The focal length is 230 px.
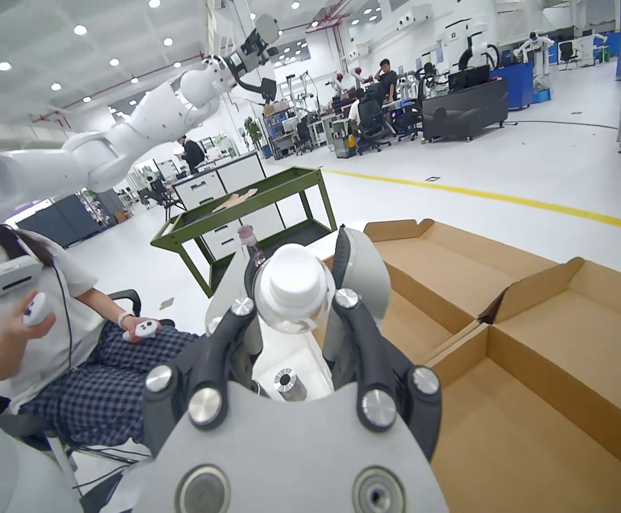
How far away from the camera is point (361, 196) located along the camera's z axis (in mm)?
2619

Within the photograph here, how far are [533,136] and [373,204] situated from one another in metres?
2.021

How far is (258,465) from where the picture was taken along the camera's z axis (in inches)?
1.85

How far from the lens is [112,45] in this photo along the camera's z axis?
4.244m

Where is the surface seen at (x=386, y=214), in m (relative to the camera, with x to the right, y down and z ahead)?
(0.753, -0.266, 2.045)

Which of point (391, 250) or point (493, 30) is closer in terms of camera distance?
point (391, 250)

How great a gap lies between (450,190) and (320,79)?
567.2 centimetres

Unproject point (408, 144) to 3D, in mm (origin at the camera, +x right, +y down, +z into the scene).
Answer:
(1835, -1728, 3893)

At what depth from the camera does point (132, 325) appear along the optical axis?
758 mm

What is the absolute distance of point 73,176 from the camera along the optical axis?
488mm

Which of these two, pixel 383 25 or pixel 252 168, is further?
pixel 383 25

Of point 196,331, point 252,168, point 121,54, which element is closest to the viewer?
point 196,331

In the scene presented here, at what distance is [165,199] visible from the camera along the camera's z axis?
5.059m

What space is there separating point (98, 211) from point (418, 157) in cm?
654.5

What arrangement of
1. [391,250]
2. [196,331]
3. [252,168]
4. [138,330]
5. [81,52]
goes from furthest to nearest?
1. [81,52]
2. [252,168]
3. [196,331]
4. [138,330]
5. [391,250]

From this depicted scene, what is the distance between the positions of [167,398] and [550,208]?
2.109 m

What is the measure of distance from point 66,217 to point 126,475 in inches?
235.16

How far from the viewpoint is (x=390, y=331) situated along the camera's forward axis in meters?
0.413

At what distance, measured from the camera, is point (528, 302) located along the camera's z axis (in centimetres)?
31.0

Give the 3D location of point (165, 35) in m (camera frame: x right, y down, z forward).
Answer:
(-2.886, -4.477, 4.660)

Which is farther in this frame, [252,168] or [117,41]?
[117,41]

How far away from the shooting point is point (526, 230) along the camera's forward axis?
1284mm

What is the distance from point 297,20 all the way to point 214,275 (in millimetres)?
7032
